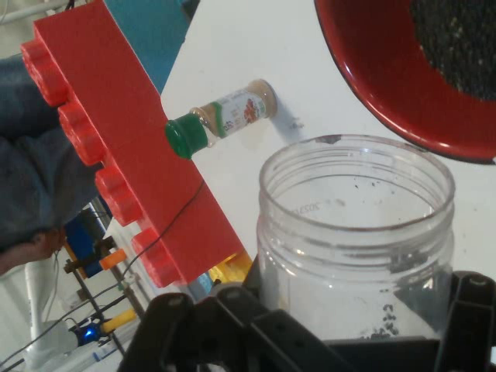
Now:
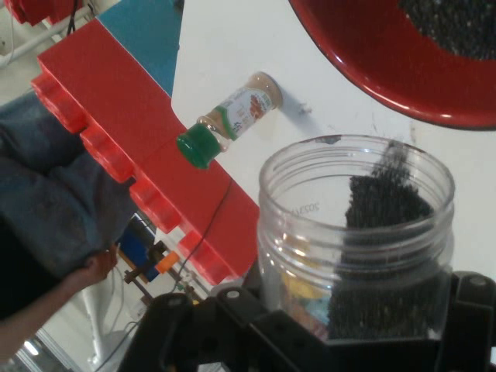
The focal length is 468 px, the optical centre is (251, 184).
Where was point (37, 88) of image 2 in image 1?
[26, 53]
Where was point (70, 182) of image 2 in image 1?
[36, 154]
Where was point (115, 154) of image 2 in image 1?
[89, 135]
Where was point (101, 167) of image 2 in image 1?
[71, 146]
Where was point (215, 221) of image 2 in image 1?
[176, 223]
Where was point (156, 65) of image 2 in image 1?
[151, 58]
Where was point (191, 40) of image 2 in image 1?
[199, 36]
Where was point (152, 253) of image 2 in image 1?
[99, 247]
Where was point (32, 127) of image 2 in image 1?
[10, 91]
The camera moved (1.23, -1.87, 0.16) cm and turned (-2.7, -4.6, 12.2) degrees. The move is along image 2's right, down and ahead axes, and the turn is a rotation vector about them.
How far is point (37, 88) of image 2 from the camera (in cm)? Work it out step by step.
In image 1: (26, 53)
Lens distortion: small
Without the rotation = (26, 53) rotated by (2.7, 4.6, -12.2) degrees = (44, 80)
Shift in y = 80 - 88 = -8 px, too small to triangulate
Depth ≈ 94.4 cm
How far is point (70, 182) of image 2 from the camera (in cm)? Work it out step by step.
In image 1: (36, 154)
Lens distortion: small
Without the rotation = (36, 154) rotated by (2.7, 4.6, -12.2) degrees = (76, 174)
Shift in y = 174 - 182 = -8 px, too small to triangulate
Depth ≈ 105.6 cm
